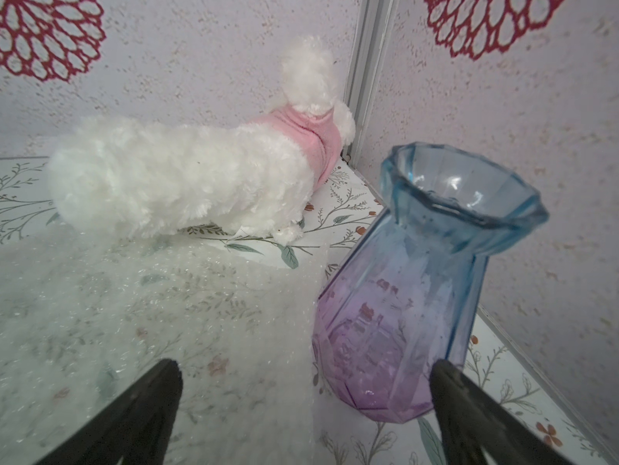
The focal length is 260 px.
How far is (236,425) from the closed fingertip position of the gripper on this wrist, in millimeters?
99

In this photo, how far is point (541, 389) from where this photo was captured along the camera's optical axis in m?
0.202

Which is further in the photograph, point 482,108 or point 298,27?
point 298,27

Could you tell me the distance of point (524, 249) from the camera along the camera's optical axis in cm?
27.0

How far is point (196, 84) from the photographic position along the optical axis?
0.404 metres

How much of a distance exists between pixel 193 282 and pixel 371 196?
259 millimetres

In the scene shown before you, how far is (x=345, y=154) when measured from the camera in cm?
53.0

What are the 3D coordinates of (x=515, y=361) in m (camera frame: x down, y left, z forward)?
(0.098, -0.168, 0.216)

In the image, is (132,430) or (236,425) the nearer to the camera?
(132,430)

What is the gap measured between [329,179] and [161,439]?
0.350 metres

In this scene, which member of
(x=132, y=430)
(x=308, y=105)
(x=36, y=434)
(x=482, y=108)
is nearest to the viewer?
(x=132, y=430)

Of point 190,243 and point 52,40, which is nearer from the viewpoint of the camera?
point 190,243

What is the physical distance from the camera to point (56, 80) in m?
0.345

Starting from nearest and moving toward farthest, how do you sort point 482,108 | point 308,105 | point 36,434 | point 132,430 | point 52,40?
point 132,430 < point 36,434 < point 308,105 < point 482,108 < point 52,40

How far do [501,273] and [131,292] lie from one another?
37.0 cm

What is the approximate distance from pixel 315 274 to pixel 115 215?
6.63 inches

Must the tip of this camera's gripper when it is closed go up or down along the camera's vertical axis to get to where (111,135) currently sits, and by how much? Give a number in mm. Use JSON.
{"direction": "up", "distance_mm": 99}

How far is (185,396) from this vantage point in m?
0.168

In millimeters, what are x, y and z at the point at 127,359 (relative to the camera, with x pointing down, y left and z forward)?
(81, 127, 179)

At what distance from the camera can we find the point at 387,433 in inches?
6.65

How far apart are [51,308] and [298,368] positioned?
19.5 centimetres

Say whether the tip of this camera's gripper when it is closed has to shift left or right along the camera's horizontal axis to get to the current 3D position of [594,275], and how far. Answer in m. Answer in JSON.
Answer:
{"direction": "right", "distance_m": 0.239}

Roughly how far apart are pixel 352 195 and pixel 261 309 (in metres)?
0.214

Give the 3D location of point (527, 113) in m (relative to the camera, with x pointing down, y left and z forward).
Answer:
(-0.107, -0.209, 0.251)

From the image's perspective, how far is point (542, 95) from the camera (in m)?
0.237

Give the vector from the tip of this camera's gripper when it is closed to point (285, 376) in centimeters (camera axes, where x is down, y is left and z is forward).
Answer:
(4.6, 1.6, 9.0)

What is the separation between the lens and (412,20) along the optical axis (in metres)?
0.363
